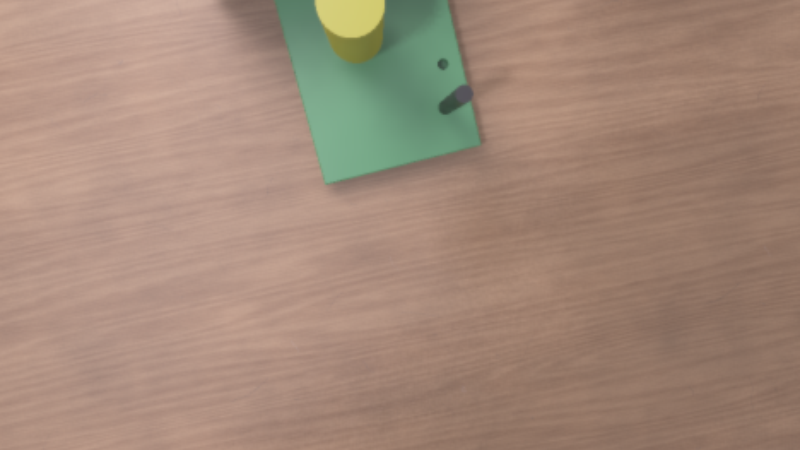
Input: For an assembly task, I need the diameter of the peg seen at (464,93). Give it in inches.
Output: 0.2
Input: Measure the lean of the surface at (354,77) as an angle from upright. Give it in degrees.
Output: 90
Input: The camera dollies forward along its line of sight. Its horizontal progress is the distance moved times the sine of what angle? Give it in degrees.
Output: 6
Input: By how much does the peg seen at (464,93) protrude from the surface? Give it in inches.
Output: 2.4
